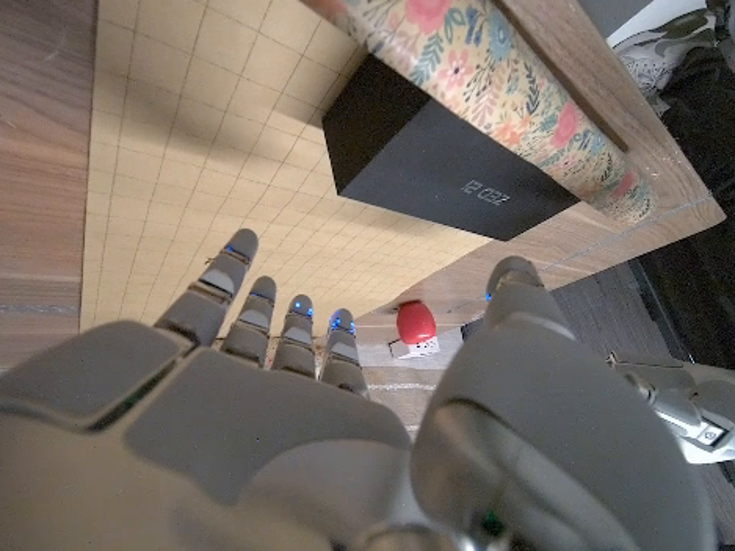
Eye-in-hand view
**Question:** Camera distance of the point at (119, 223)? Answer in a sentence.
**Answer:** It's roughly 26.7 cm from the lens.

**Question:** Need depth of the point at (558, 254) from the camera. Answer in a sentence.
**Answer:** The point at (558, 254) sits about 62.4 cm away.

**Question:** How far do you reckon the point at (165, 140) is from the point at (264, 111)? Tell me briefly.
**Answer:** Just about 6.4 cm.

**Question:** I need to know which is nearer the camera, the point at (165, 140) or the point at (583, 66). Tell me briefly.
**Answer:** The point at (165, 140).

**Question:** What's the camera's distance to the point at (41, 306)? Tell me briefly.
**Answer:** 35.2 cm, roughly.

**Question:** What's the z-distance of the point at (264, 111) from the camera? Tell me briefly.
**Answer:** About 21.4 cm.

**Question:** Range to the point at (7, 191)? Tell me briefly.
**Answer:** Roughly 21.3 cm.

